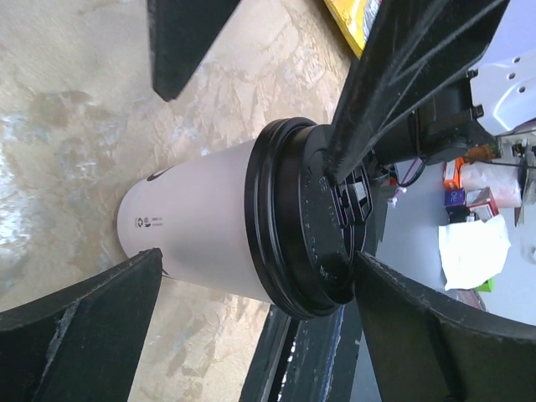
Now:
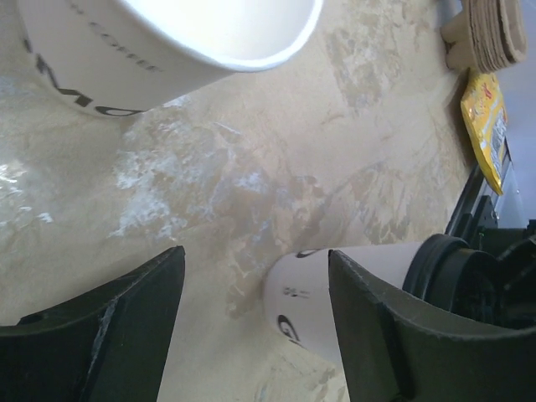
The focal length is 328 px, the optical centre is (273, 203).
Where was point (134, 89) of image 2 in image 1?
out of view
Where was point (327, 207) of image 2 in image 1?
[123, 131]
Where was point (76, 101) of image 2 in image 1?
out of view
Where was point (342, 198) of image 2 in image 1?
[148, 115]
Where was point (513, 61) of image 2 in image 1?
out of view
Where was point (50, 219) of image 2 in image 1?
out of view
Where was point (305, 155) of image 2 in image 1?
[54, 62]
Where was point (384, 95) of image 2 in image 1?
out of view
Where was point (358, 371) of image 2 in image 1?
on the gripper
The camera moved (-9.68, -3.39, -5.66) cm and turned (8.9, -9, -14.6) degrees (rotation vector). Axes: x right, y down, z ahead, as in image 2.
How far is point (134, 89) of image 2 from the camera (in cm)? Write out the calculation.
In image 1: out of view, so can't triangulate
Estimated depth ≈ 11.4 cm
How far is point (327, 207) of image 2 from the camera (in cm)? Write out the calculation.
In image 1: (123, 131)
Lens distortion: small
Corrected for the turn = (123, 131) rotated by (-8.9, 9, 14.6) degrees = (199, 159)
Disparity in x = 199 − 327 = -128 px
Pixels from centre = 199 − 273 = -74 px
Depth = (focal length × move right − pixels from centre × move ahead) ÷ disparity = (328 × (-9.68) − (-74) × (-5.66)) ÷ (-128) = (-3175.04 − 418.84) ÷ (-128) = -3593.88 ÷ (-128) = 28.1 cm
